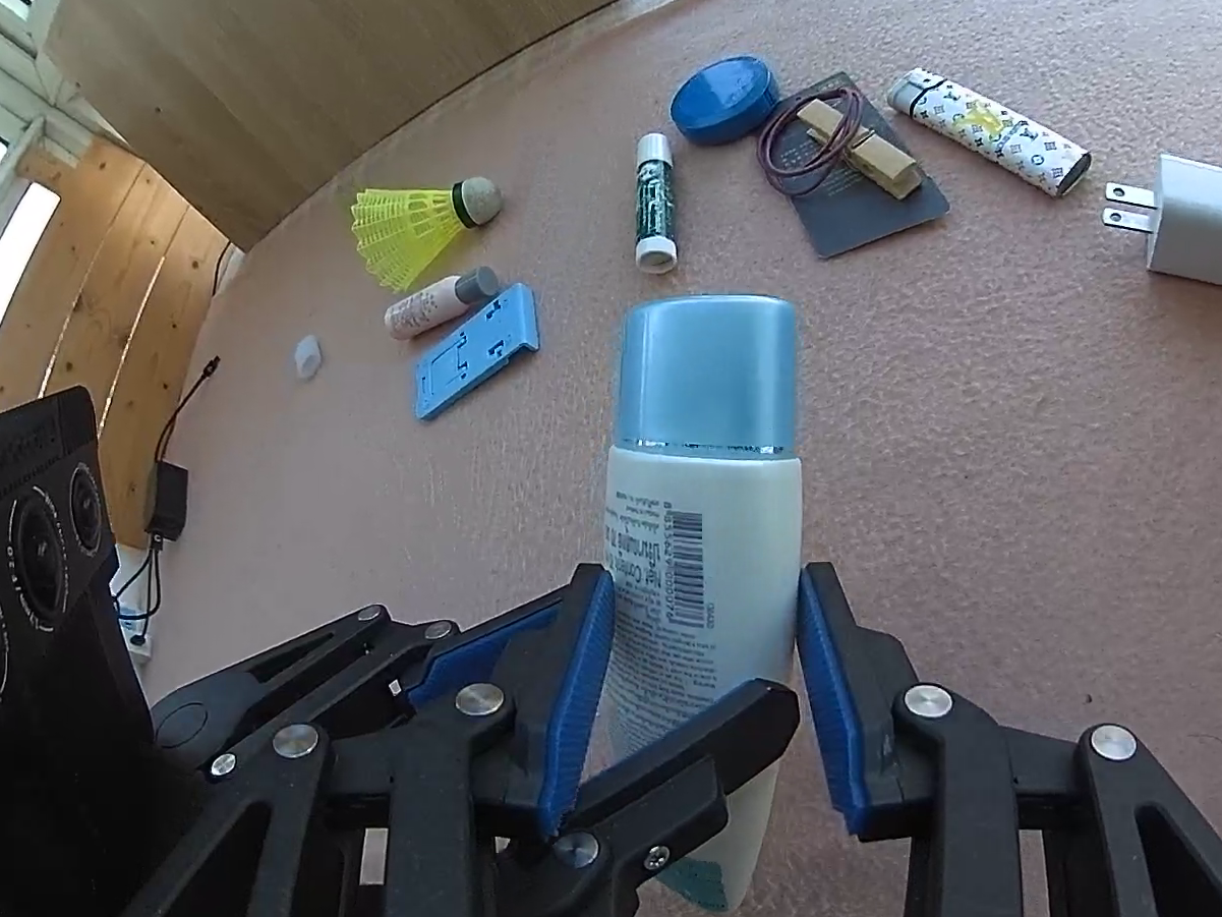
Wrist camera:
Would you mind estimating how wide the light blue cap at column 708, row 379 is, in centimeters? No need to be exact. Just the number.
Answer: 3
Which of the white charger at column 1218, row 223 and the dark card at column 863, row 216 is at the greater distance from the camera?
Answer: dark card
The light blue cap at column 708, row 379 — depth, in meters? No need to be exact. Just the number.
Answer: 0.11
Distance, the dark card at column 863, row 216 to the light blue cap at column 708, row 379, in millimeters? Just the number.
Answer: 132
